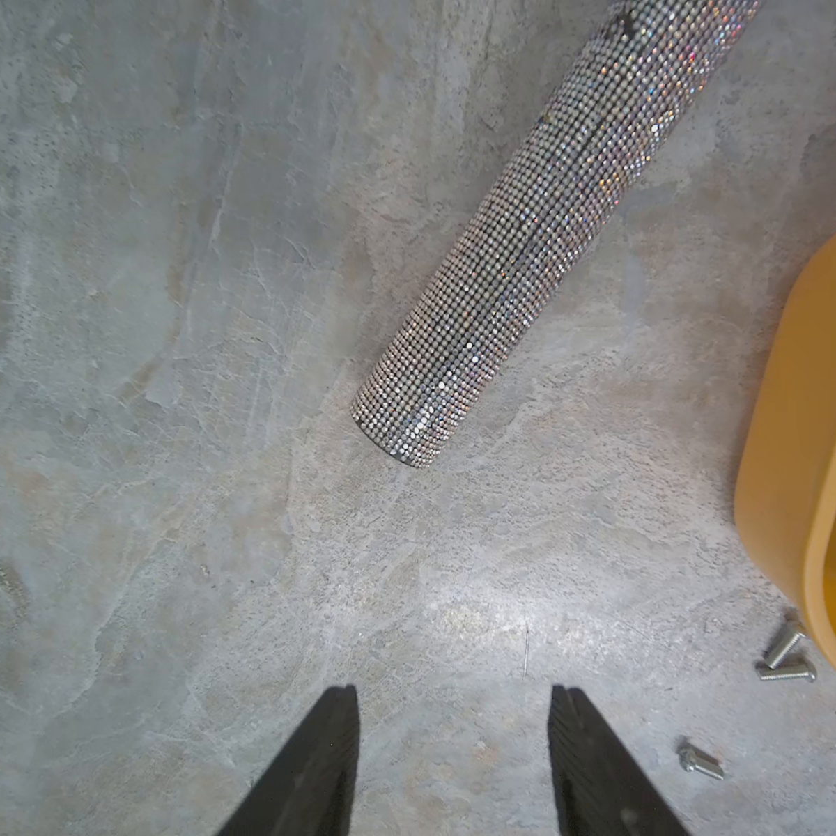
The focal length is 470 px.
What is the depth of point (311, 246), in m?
0.187
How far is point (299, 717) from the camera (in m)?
0.230
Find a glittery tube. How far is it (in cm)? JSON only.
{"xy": [644, 65], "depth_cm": 13.7}
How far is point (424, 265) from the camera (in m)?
0.188
